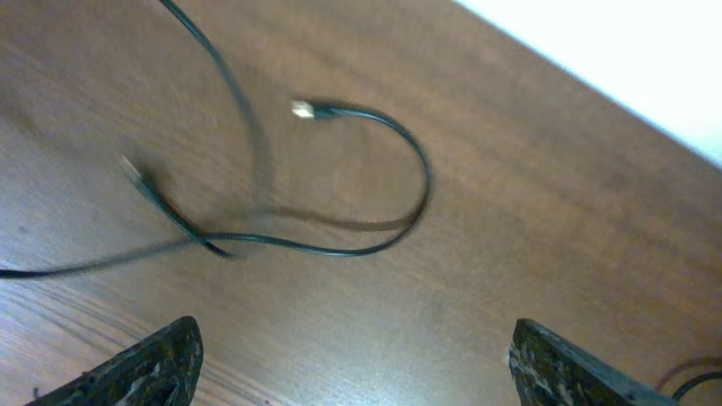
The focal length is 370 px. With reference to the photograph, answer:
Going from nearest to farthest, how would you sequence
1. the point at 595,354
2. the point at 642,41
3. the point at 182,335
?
the point at 182,335
the point at 642,41
the point at 595,354

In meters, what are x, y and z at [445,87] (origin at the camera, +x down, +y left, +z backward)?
(-0.105, -0.080, -0.336)

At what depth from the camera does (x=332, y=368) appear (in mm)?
318

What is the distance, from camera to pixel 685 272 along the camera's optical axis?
14.38 inches

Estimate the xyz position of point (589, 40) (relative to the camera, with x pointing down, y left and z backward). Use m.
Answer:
(-0.138, -0.197, -0.308)

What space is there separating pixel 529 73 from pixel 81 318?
1.466ft

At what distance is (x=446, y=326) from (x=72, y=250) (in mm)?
321

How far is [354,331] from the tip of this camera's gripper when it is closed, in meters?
0.239

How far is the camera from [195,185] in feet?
1.004

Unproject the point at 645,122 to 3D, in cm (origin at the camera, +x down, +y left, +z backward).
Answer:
(-7.9, -28.9, -36.3)

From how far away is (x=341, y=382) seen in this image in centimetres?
31.8

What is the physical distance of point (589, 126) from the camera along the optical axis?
0.355 m

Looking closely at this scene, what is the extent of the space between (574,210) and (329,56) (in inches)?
10.71

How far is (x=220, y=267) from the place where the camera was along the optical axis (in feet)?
1.008

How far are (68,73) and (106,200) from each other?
10.7cm

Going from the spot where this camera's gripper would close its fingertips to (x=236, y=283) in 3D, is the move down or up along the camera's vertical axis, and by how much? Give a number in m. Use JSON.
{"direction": "down", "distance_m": 0.034}

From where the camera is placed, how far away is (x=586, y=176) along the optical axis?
13.90 inches

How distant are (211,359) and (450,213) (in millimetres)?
242

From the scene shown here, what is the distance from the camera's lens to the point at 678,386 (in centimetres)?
36.1

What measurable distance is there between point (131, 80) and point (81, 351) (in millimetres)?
224

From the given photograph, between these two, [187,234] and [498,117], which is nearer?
[187,234]

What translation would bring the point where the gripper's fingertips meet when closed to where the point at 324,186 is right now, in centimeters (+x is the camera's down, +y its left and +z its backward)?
(-4.8, 2.9, -22.5)

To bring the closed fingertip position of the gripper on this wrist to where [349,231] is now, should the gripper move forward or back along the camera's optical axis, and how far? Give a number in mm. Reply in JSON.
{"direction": "forward", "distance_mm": 227}

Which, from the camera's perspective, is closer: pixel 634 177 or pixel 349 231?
pixel 349 231

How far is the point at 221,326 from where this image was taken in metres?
0.306

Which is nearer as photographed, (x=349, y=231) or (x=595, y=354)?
(x=349, y=231)

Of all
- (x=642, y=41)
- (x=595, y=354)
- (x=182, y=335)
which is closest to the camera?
(x=182, y=335)
